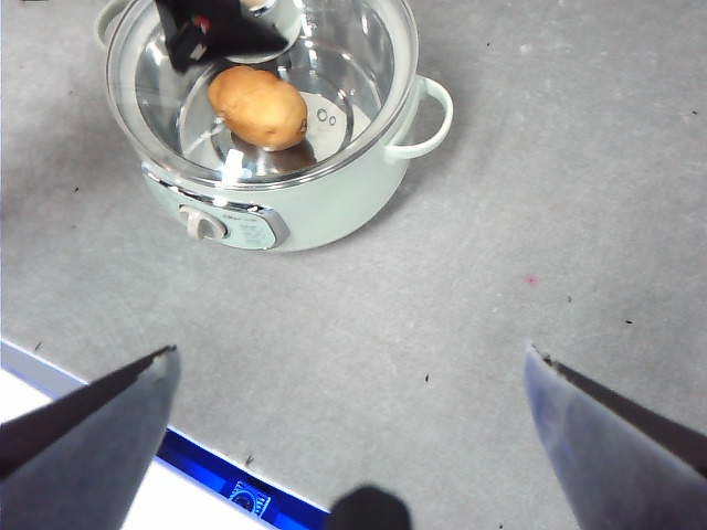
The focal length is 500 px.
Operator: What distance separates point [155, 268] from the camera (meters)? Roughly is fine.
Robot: 0.47m.
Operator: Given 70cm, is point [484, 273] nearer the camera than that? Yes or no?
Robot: Yes.
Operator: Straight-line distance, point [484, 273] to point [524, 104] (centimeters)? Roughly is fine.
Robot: 19cm.
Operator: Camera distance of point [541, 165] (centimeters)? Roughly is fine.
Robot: 50cm.
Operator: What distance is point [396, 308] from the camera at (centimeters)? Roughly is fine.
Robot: 45cm.
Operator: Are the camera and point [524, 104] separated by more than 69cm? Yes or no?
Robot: No.
